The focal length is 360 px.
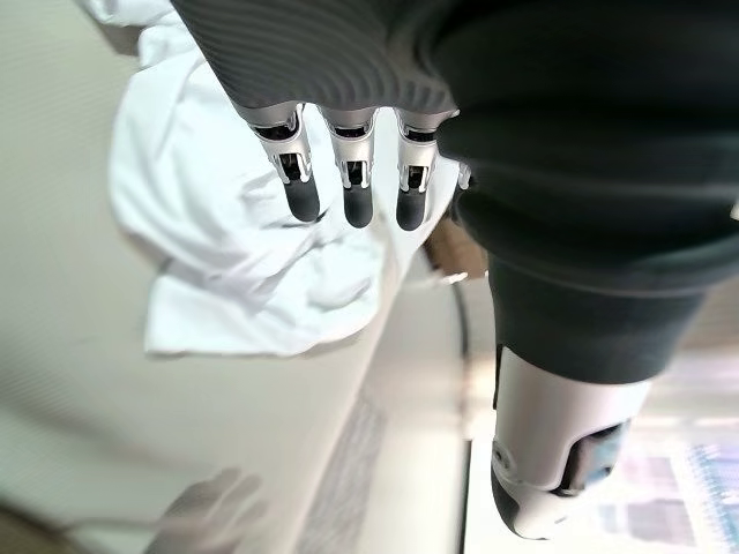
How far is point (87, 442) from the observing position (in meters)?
0.301

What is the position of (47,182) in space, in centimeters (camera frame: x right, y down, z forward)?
(-23.9, -8.7, 25.9)

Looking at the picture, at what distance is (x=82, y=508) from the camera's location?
12.51 inches

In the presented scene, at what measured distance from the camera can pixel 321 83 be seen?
7.3 centimetres

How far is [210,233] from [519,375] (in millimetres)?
275

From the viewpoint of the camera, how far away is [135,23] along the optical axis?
1.027 ft

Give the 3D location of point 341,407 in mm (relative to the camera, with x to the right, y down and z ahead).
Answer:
(-51, 158, 526)

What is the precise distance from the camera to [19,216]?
0.817 feet

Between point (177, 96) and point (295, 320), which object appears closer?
point (177, 96)

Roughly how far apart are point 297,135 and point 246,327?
274 millimetres

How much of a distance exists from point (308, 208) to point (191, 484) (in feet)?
1.045

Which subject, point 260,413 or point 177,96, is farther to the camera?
point 260,413

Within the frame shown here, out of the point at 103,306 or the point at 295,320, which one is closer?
the point at 103,306

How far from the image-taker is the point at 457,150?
0.061 m

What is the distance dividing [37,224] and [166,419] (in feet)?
0.599

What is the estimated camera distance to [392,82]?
69mm

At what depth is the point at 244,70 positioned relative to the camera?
72 mm
